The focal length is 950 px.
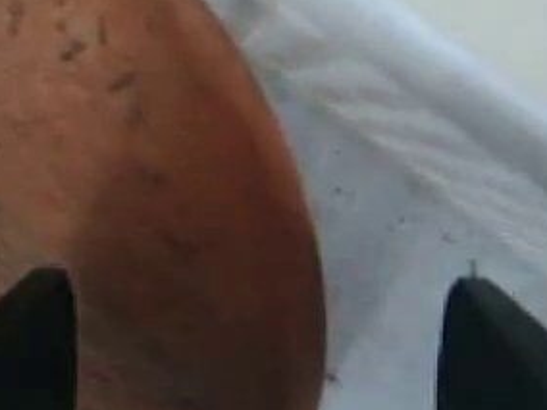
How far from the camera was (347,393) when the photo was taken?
0.18 meters

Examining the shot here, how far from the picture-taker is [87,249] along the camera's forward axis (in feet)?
0.45

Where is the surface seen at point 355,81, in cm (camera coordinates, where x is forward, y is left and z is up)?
(17.2, -1.5, 2.2)

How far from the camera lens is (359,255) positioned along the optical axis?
0.18m

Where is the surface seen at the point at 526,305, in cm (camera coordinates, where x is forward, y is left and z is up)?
(18.3, -4.7, -1.8)

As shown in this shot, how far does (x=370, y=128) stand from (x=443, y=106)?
0.046 ft

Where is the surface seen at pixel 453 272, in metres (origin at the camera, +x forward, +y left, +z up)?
(0.180, -0.033, -0.012)

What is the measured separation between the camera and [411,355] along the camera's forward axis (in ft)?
0.60

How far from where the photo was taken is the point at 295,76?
0.17 meters

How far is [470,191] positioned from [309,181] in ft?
0.10

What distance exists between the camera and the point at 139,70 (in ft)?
0.41

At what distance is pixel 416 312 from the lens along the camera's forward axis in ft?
0.59

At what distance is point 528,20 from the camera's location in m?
0.17

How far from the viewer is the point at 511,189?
17.8 cm
